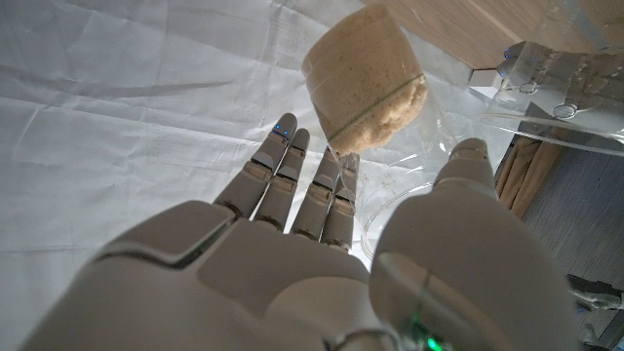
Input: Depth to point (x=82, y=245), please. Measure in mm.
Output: About 419mm.
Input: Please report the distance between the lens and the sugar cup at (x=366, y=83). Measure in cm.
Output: About 10.7cm.
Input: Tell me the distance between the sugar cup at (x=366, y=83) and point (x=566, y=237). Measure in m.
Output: About 2.054m.
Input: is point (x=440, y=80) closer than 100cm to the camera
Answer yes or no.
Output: Yes.
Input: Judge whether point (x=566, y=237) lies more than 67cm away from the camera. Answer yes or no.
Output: Yes.
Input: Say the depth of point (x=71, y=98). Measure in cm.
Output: About 34.7cm.
